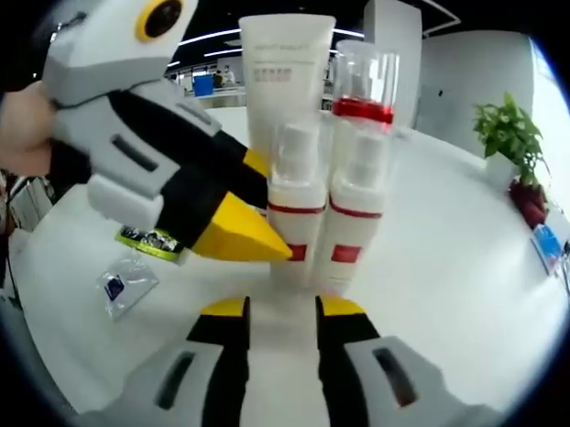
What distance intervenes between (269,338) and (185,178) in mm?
110

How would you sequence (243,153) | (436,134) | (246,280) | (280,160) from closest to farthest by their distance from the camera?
(280,160), (243,153), (246,280), (436,134)

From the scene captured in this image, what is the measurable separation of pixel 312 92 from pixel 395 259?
16.2cm

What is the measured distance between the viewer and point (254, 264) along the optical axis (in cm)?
15.8

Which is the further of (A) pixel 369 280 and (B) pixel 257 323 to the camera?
(A) pixel 369 280

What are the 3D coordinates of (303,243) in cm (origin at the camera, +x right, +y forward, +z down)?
(1.0, 10.1, 1.6)

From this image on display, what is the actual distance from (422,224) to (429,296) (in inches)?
4.25

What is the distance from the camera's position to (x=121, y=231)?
17.3 centimetres

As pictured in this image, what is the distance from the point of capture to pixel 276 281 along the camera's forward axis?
0.443ft

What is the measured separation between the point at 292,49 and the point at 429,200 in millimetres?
297

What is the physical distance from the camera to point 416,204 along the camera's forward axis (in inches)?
9.34

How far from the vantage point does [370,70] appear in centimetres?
7.8

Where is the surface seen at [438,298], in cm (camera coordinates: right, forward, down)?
(14.2, 12.2, 7.9)

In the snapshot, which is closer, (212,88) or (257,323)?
(257,323)

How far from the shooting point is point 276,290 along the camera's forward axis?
140mm

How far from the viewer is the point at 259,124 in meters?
0.113

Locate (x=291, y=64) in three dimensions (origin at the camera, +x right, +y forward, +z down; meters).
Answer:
(0.004, 0.089, -0.088)

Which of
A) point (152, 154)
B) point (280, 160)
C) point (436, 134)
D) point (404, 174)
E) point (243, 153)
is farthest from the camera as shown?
point (436, 134)

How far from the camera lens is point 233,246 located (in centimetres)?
7.4

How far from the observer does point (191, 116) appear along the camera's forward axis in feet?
0.302

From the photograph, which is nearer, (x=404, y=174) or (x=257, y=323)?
(x=257, y=323)

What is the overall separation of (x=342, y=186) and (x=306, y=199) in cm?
1.8

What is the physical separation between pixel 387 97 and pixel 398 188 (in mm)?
225
